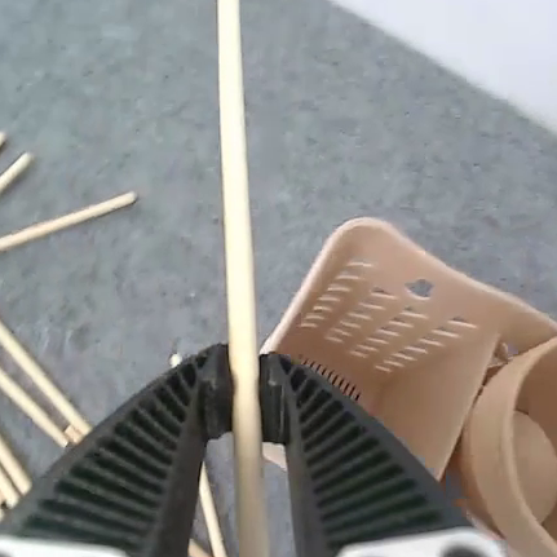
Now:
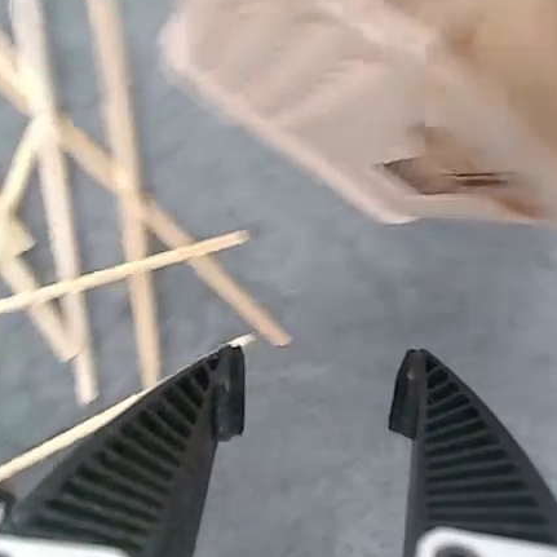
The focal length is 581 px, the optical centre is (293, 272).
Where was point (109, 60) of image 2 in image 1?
hidden
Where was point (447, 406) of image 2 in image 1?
on the gripper
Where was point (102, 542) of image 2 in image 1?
on the gripper
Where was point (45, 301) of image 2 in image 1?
out of view
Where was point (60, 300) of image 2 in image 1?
out of view
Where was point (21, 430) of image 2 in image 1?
out of view
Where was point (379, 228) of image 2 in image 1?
out of view
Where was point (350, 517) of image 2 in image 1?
out of view
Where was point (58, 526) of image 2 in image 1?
on the gripper
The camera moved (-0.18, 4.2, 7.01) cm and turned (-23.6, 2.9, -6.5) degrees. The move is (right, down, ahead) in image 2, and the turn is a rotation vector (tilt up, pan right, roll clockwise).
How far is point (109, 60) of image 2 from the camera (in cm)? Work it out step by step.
Match in image 1: hidden, so can't triangulate
Depth: about 25.3 cm
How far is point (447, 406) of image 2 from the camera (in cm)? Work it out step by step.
Match in image 1: it moves with the camera, so can't triangulate
Depth: about 11.0 cm
